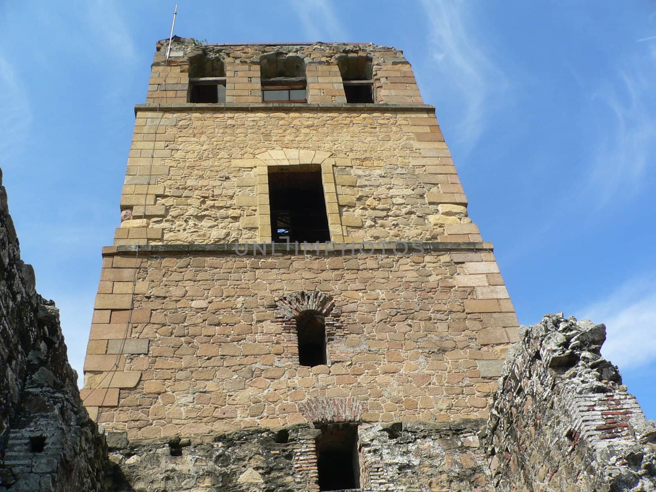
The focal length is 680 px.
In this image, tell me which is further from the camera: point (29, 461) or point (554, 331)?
point (554, 331)

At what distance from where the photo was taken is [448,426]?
20.9 ft

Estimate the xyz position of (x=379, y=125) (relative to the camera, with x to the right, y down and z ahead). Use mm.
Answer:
(785, -1837, 10398)

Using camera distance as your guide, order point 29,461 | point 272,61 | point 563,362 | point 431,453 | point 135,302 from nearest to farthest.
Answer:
point 29,461 < point 563,362 < point 431,453 < point 135,302 < point 272,61

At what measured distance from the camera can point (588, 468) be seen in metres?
4.29

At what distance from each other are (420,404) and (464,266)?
6.86 ft

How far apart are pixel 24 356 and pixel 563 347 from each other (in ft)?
12.2

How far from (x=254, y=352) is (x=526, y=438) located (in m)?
2.89

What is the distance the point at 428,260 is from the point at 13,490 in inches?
211

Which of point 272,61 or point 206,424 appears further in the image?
point 272,61

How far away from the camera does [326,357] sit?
7.18 metres

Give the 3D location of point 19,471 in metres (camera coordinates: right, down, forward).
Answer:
(-1.80, 1.31, 3.98)

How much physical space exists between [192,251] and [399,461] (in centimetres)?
350

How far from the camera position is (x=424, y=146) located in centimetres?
1002

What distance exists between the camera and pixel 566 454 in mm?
4570

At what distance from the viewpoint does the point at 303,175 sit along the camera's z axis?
32.3ft

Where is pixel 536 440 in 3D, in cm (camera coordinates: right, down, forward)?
(154, 144, 502)

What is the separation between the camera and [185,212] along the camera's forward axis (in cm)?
870

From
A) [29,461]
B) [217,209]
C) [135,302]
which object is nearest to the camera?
[29,461]

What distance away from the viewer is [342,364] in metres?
6.92

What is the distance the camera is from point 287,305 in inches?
293

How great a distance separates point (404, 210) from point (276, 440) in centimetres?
381
